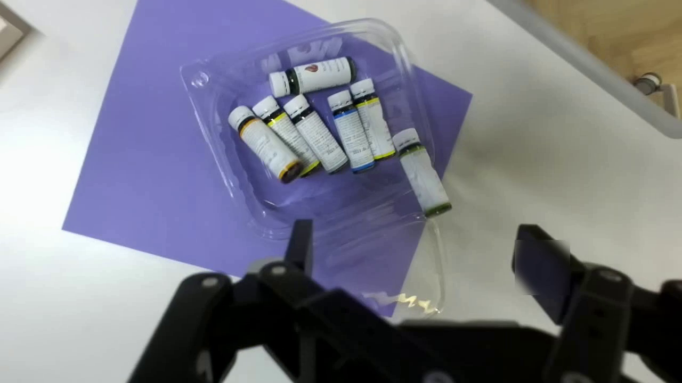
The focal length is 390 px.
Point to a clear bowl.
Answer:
(314, 194)

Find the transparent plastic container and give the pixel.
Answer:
(290, 192)

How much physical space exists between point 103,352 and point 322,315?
0.362 meters

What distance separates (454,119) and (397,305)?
215 mm

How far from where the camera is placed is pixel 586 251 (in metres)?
0.503

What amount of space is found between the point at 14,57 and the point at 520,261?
0.392 meters

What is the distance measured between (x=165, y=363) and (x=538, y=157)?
47.5cm

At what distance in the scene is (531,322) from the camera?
19.36 inches

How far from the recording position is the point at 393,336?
0.082m

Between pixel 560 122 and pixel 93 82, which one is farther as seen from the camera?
pixel 560 122

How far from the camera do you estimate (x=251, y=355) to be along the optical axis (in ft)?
1.299

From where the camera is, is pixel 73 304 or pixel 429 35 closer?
pixel 73 304

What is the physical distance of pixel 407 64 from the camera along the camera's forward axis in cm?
40.1

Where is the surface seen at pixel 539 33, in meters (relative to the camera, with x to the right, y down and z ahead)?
(0.224, -0.182, 0.445)

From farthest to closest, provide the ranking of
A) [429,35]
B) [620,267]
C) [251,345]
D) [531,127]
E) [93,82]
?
[620,267]
[531,127]
[429,35]
[93,82]
[251,345]

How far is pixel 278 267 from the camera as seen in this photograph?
115 mm

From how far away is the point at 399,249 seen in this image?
426 mm

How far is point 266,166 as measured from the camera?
375 millimetres

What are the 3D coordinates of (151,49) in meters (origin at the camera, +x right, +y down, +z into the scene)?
(-0.166, -0.124, 0.338)
